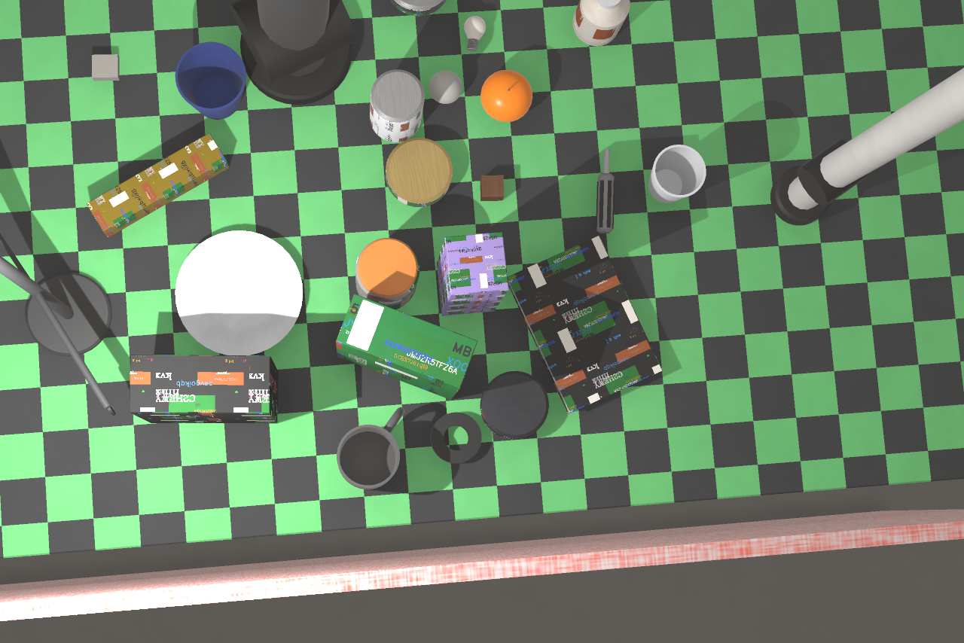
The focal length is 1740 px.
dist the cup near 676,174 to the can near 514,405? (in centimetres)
~37 centimeters
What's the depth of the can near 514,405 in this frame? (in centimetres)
~217 centimeters
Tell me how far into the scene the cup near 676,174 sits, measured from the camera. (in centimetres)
~226 centimeters
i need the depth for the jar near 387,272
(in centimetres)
~209 centimeters
